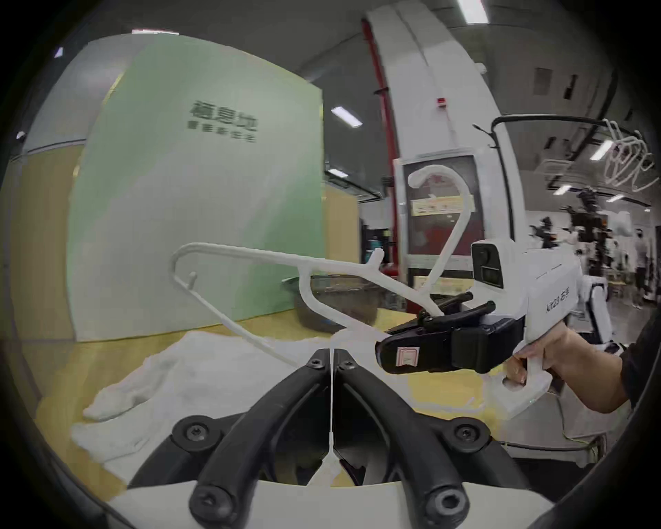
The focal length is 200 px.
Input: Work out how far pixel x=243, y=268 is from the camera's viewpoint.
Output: ~69.1 cm
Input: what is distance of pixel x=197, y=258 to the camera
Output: ~56.3 cm
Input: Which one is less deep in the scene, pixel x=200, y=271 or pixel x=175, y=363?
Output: Pixel x=175, y=363
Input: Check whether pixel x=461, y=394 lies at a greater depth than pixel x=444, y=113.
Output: No
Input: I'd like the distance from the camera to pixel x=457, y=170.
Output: ~106.2 cm
